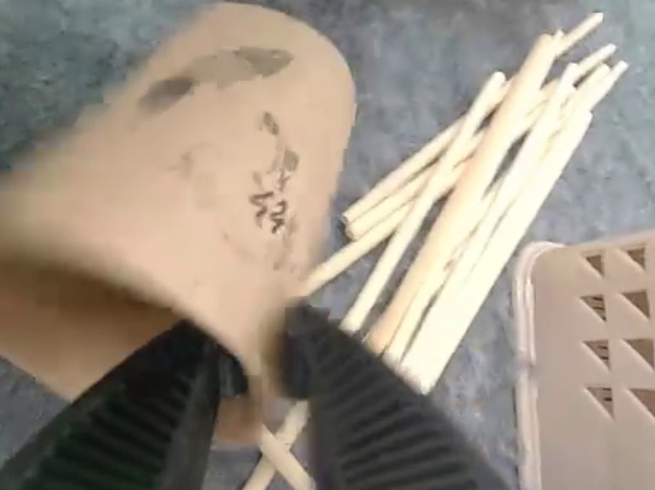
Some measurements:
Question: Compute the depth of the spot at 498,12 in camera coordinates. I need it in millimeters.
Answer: 295

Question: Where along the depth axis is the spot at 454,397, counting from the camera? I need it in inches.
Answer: 9.4

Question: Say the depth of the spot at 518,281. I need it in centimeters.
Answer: 26.4

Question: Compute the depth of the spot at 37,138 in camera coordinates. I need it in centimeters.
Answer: 16.8

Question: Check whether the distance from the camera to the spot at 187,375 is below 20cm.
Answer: yep

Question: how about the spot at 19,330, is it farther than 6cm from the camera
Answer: yep

